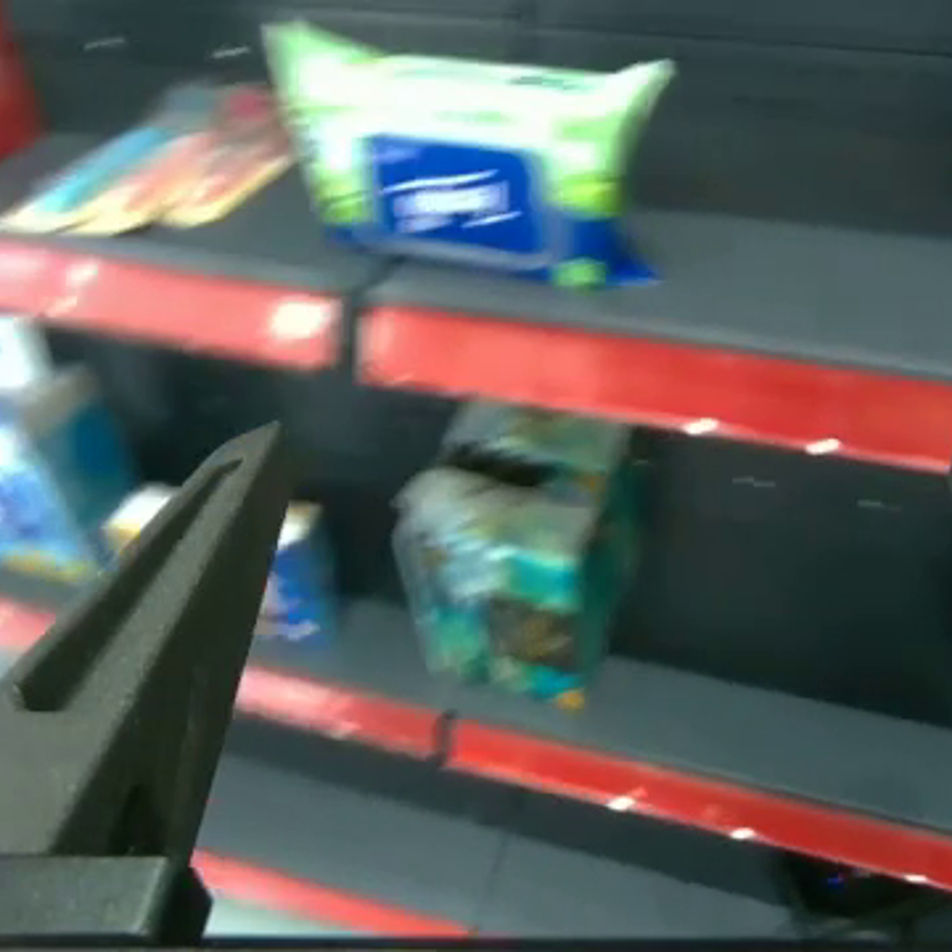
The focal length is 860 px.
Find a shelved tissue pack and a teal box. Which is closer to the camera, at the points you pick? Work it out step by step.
Shelved tissue pack: at (466, 154), depth ≈ 40.4 cm
Teal box: at (514, 540), depth ≈ 58.2 cm
Compare the depths: 40.4 < 58.2
Closer to the camera: shelved tissue pack
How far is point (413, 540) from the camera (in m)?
0.60
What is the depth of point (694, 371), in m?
0.40
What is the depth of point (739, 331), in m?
0.40
